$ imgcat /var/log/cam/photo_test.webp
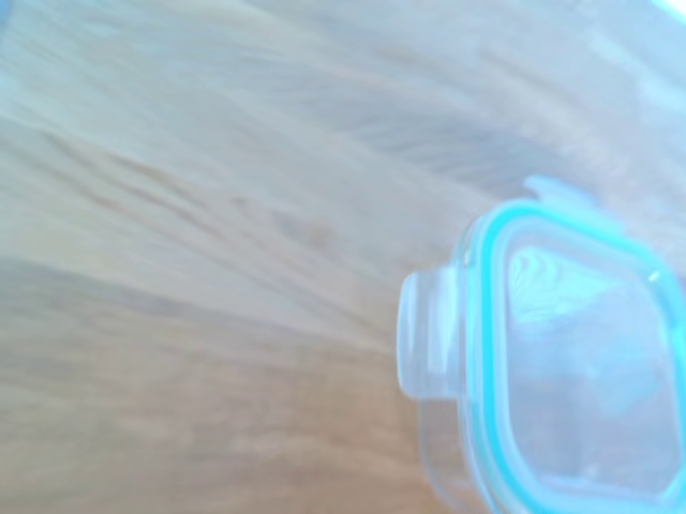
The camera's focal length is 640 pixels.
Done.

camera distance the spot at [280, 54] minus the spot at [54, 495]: 11.0cm.
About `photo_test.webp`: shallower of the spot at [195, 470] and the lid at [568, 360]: The spot at [195, 470].
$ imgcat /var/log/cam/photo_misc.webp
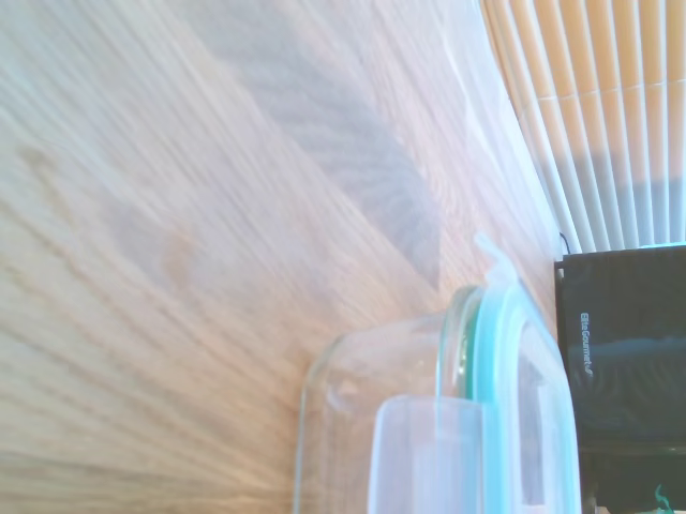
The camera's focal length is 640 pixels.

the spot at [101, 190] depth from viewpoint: 12.6cm.
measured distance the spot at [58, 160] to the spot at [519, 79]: 61.5cm.
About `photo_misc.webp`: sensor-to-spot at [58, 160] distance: 11.7cm.
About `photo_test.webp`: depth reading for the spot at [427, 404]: 28.8cm.
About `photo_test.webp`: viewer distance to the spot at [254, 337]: 25.5cm.
